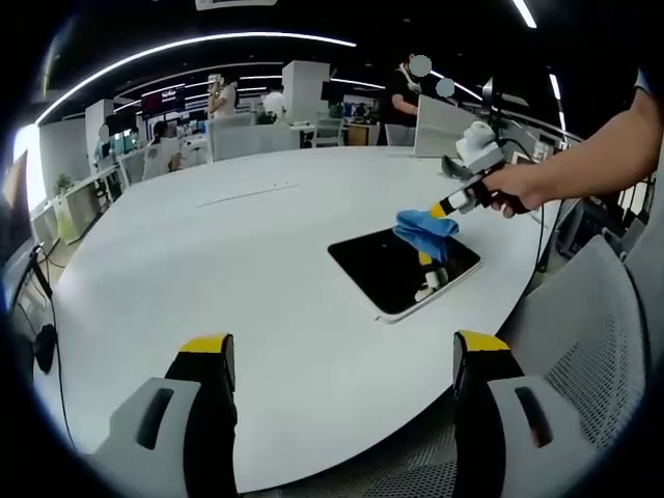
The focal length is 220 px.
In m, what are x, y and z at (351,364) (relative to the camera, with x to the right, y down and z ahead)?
(0.011, 0.117, 0.202)

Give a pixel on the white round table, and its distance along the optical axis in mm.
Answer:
(228,259), 336 mm

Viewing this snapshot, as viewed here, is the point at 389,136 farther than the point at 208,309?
Yes

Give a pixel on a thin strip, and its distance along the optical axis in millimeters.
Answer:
(247, 194), 584 millimeters

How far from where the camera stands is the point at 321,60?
4.035 m

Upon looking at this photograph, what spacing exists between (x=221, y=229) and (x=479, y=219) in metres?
0.629

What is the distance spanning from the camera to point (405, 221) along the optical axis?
1.318 feet

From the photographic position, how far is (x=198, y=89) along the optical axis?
11.665ft

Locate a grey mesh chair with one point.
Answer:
(591, 342)

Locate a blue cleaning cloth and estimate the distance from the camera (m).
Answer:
(423, 228), 0.379 m

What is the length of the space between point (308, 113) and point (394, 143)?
4.233m

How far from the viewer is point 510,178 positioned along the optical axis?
9.91 inches

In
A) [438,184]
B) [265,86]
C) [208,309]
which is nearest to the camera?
[208,309]

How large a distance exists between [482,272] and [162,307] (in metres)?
0.517

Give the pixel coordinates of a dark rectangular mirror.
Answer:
(399, 267)

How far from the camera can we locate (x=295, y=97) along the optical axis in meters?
4.327

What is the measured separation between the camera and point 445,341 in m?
0.220

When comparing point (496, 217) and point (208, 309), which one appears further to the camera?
point (496, 217)

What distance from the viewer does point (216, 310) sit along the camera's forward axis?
0.248m

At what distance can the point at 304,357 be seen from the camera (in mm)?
207

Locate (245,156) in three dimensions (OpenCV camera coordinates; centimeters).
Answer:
(-52.4, -51.4, 106.1)

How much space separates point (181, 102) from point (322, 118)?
415.5cm
